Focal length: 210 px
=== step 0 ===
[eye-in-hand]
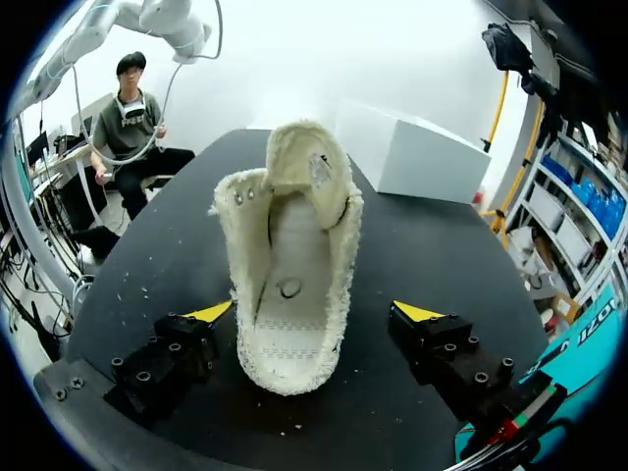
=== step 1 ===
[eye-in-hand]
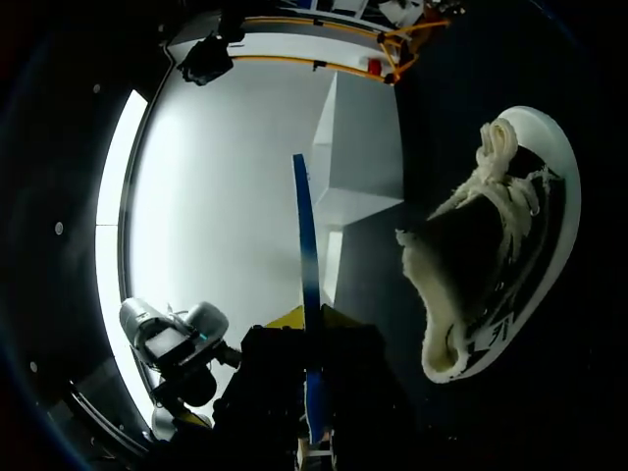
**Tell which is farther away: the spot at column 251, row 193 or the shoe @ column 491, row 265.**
The spot at column 251, row 193.

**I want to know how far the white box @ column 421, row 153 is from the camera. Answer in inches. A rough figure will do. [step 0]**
13 inches.

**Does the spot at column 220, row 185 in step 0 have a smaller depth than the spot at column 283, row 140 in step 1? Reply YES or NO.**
YES.

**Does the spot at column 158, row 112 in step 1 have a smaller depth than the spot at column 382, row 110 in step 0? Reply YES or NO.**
NO.

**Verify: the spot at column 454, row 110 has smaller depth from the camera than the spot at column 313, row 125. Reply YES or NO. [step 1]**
YES.

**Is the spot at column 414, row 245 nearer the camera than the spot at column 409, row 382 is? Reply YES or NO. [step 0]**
NO.

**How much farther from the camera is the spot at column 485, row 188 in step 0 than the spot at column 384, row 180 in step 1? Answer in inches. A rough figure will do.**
52 inches.

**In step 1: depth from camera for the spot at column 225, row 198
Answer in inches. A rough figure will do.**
59 inches.

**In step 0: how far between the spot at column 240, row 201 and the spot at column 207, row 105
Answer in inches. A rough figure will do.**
63 inches.

